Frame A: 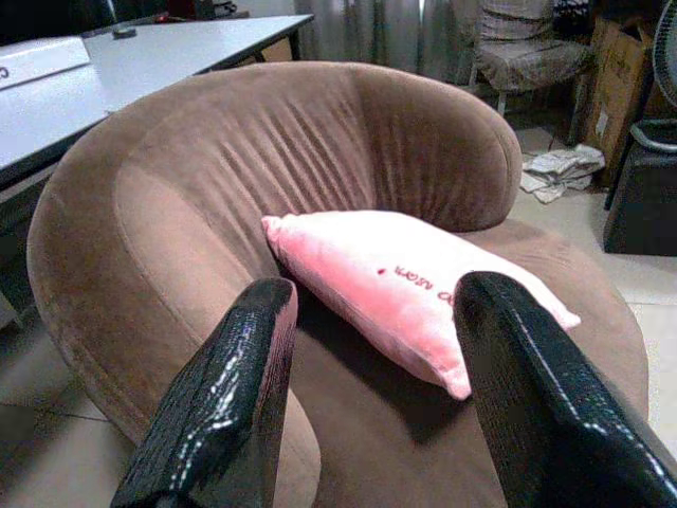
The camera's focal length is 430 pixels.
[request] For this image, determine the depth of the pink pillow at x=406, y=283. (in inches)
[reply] roughly 19.8 inches
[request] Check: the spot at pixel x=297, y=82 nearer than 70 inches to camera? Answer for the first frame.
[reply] yes
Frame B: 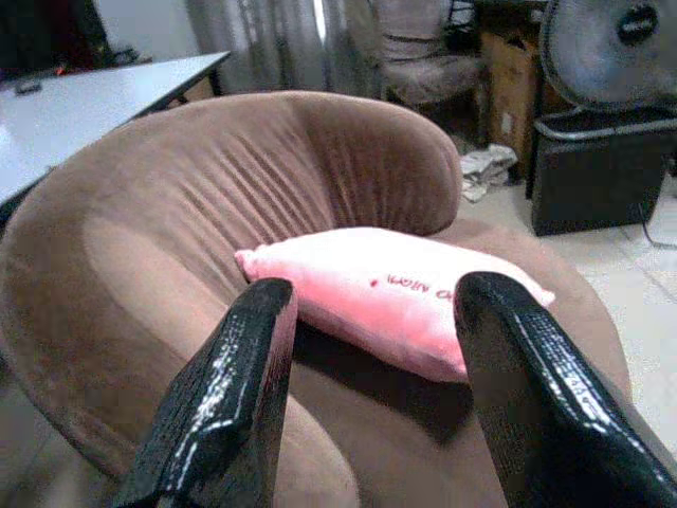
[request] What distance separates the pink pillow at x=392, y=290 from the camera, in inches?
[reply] roughly 20.3 inches
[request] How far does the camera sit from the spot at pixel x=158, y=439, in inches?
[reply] roughly 2.3 inches
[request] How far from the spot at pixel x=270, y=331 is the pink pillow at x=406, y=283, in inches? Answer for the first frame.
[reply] roughly 17.3 inches
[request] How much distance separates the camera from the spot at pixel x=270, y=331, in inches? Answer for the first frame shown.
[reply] roughly 2.8 inches
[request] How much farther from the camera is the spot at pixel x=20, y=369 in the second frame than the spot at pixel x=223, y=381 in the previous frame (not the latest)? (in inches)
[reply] 11.5 inches
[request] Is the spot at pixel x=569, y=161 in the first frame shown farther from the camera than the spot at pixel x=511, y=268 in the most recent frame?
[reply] yes
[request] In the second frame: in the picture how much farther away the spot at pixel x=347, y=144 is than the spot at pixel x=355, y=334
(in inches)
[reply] roughly 11.6 inches
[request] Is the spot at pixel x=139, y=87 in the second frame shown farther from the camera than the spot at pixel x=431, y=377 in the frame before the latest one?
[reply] yes
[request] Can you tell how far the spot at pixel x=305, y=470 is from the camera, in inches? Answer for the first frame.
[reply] roughly 16.4 inches
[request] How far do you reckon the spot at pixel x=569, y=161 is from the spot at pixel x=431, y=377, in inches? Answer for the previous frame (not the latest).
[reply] roughly 56.8 inches
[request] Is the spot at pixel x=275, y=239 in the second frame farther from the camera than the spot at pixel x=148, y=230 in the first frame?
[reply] yes
